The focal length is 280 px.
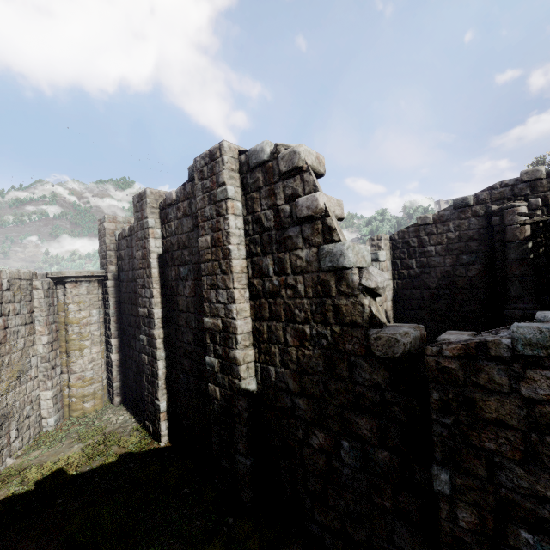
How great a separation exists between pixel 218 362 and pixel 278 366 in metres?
1.63

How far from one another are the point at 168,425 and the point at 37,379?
19.4ft

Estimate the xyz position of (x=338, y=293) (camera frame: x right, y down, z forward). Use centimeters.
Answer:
(108, 32, 471)

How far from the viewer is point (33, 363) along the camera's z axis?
10.4m

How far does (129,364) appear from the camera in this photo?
472 inches

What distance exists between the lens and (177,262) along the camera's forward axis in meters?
8.59

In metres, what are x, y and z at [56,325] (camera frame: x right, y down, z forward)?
(-9.22, 2.12, 11.59)

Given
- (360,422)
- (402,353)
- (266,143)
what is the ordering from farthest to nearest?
(266,143)
(360,422)
(402,353)

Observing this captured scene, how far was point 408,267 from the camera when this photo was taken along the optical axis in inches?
502

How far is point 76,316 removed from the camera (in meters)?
11.8

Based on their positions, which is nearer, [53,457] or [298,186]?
[298,186]

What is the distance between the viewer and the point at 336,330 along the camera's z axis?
15.6 feet

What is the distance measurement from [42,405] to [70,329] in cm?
294

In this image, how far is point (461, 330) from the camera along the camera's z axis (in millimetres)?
11406

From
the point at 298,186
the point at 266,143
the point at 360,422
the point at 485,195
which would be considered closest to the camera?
the point at 360,422

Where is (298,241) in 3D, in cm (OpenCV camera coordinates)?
(45, -63, 527)

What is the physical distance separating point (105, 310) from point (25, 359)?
3421 millimetres

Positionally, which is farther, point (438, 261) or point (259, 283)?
point (438, 261)

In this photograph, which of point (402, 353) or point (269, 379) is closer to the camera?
point (402, 353)

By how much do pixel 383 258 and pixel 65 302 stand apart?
14001 millimetres

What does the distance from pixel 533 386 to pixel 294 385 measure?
3642mm

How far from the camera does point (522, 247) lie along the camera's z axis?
9.59 meters

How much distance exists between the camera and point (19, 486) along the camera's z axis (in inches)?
305
